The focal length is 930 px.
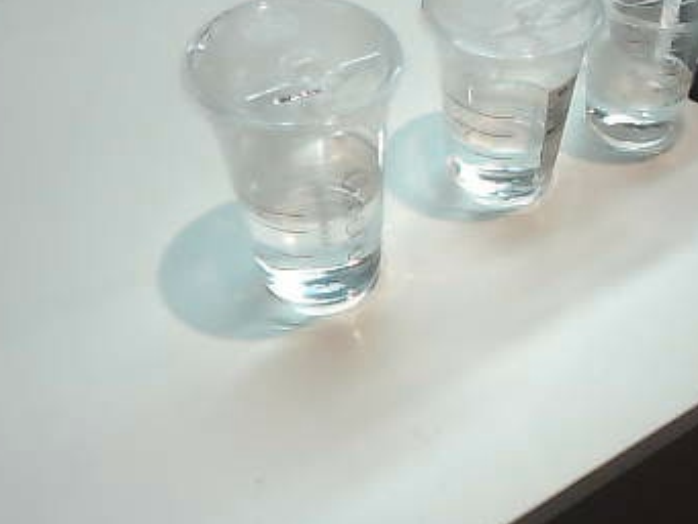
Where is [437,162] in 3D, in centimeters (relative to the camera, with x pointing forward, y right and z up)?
(58.0, 5.5, 6.2)

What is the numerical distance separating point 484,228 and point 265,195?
157mm

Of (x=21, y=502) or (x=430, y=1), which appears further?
(x=430, y=1)

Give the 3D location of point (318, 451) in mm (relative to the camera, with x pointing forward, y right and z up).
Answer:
(452, -14, -90)

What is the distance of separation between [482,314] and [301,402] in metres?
0.107

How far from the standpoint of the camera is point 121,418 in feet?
1.551

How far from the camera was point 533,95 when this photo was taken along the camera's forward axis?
0.482 meters

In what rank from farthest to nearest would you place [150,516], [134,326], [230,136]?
[134,326] > [150,516] > [230,136]

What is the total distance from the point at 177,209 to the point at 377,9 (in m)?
0.236

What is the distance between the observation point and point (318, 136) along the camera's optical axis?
0.401m

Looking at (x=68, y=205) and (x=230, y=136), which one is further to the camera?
(x=68, y=205)

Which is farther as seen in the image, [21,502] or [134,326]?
[134,326]

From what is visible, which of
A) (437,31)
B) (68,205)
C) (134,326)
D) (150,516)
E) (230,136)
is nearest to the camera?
(230,136)

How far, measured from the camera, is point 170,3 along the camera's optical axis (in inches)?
27.84

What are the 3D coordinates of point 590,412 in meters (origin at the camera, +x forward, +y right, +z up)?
(0.453, 0.120, -0.075)

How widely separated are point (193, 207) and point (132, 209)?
3.5 centimetres

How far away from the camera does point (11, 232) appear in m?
0.561

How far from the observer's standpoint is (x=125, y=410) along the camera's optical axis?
1.560 feet

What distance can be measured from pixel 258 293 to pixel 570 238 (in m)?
0.180

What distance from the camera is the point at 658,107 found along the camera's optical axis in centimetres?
54.6

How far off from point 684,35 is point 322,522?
12.70 inches

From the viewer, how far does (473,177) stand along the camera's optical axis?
21.31 inches

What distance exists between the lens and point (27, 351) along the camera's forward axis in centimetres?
50.4
